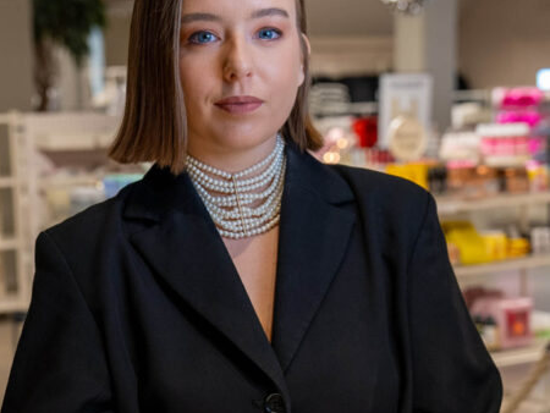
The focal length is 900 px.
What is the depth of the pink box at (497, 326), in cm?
510.5
